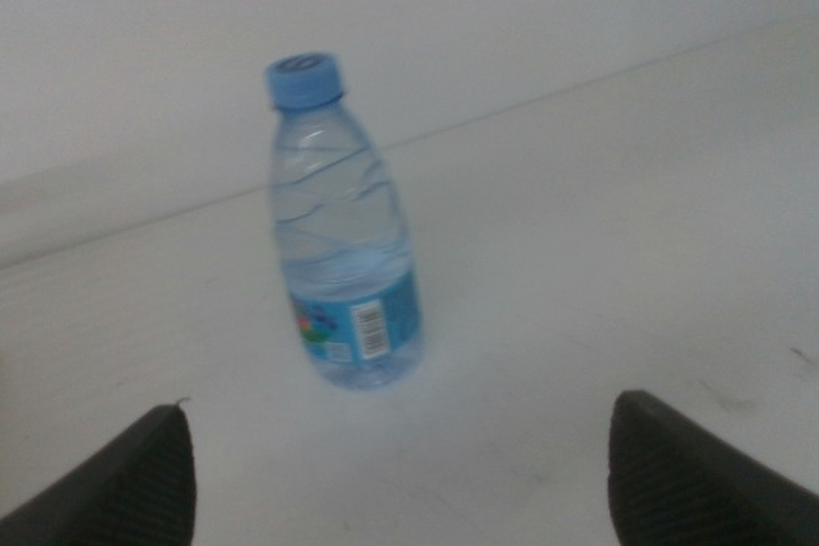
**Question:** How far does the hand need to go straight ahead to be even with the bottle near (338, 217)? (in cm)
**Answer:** 19 cm

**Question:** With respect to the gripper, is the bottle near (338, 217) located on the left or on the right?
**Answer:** Left

